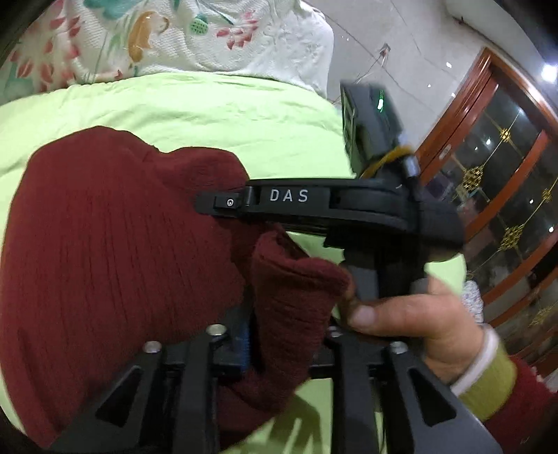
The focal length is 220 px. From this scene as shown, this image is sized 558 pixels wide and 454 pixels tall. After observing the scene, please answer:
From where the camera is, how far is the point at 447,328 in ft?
0.244

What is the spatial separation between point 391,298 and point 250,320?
72mm

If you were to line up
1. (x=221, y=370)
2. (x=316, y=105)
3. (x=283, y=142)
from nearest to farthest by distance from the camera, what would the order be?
(x=221, y=370), (x=283, y=142), (x=316, y=105)

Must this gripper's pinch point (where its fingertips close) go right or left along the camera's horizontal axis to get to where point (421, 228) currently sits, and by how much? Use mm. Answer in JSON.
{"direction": "right", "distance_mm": 64}

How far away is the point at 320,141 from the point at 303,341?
1.496 ft

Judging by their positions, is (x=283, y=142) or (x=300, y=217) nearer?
(x=300, y=217)

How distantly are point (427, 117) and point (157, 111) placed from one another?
6.000 feet

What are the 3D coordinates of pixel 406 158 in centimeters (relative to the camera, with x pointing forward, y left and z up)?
(8.7, -6.5, 3.8)

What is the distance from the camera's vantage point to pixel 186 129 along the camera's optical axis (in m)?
0.261

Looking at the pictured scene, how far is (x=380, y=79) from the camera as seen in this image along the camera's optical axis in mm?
1027

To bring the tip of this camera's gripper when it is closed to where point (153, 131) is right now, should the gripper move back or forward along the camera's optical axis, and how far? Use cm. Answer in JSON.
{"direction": "forward", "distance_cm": 10.3}

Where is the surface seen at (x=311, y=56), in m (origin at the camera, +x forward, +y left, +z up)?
(0.519, -0.121, 0.589)

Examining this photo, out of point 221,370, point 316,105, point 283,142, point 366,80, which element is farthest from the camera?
point 366,80

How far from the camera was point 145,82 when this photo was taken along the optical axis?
284mm

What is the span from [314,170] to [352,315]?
0.283 metres

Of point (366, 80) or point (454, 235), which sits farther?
point (366, 80)

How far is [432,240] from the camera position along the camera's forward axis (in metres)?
0.079

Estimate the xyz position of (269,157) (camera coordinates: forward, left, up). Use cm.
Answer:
(30.6, 0.9, 11.6)

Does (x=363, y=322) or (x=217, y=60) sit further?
(x=217, y=60)

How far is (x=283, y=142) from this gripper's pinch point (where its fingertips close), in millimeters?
304

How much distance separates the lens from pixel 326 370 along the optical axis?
6.6 cm

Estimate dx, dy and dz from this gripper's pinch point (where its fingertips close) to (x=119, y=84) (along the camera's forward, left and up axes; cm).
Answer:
(12.6, 30.0, 32.7)

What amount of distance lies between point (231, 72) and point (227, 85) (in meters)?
0.076

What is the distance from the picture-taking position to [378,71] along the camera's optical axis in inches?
38.27

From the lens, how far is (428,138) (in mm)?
1288

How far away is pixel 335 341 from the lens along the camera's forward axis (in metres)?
0.073

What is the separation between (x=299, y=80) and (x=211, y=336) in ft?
2.404
